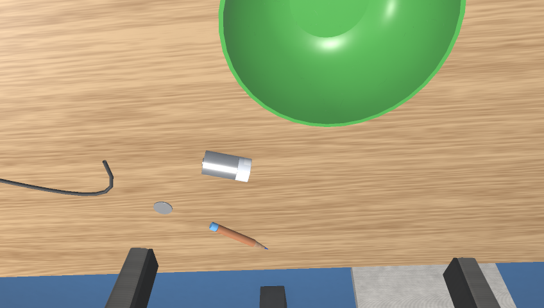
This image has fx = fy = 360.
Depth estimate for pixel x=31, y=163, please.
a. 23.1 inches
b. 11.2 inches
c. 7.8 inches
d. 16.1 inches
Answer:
d
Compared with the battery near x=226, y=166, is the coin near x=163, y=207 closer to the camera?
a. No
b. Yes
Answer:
a
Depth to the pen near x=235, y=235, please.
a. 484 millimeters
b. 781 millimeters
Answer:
a
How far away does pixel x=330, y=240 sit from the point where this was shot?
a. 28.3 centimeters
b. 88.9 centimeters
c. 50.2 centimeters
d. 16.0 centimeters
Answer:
c
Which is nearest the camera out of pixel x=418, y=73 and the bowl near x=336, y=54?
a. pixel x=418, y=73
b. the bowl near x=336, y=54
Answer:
a
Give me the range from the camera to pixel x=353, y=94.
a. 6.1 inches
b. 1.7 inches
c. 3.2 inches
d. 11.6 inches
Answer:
d
